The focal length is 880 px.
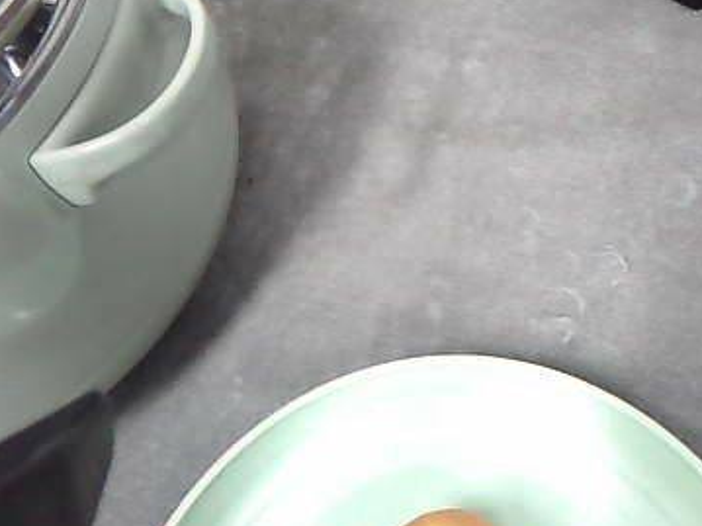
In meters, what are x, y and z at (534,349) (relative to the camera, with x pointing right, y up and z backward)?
(0.066, -0.031, -0.315)

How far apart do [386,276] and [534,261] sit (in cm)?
5.8

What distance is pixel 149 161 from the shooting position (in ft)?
0.93

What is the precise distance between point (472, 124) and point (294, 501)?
0.17 metres

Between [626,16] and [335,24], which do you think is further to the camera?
[335,24]

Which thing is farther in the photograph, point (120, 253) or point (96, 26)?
point (120, 253)

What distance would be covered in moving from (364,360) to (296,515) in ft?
0.20

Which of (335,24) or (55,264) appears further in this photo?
(335,24)

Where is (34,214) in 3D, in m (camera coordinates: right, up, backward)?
(-0.089, 0.014, -0.258)

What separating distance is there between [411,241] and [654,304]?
95 mm

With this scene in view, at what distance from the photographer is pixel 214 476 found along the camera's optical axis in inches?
11.50

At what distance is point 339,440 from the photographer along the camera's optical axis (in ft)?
0.99

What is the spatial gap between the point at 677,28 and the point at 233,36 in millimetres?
207

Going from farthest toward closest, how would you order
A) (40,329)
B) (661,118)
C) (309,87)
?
(309,87) → (661,118) → (40,329)

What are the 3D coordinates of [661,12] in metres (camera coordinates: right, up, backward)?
(0.135, 0.109, -0.370)

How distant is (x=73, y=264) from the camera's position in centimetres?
27.9

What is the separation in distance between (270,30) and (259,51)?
14 millimetres

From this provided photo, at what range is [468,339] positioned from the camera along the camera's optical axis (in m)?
0.32

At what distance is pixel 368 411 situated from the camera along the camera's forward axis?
30.0 centimetres

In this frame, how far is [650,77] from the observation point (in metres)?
0.36

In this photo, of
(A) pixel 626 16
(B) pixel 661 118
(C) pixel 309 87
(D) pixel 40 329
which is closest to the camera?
(D) pixel 40 329

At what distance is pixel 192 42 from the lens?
254 millimetres

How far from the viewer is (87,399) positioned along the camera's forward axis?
0.12 m
